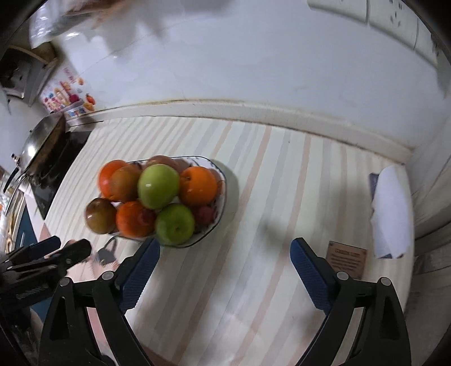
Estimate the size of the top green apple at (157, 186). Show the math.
Real span: about 5.8 cm
Opposite edges: (154, 209), (162, 163)
Apparent span = sqrt((162 - 154)^2 + (209 - 163)^2) = 47 px
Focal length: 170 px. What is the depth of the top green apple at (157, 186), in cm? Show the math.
Depth = focal length * real span / apparent span = 170 * 5.8 / 47 = 21.0 cm
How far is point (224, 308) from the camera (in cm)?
19.8
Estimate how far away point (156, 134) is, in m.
0.393
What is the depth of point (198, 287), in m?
0.218
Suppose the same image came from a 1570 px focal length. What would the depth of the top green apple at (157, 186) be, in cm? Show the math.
Depth = focal length * real span / apparent span = 1570 * 5.8 / 47 = 193.7 cm
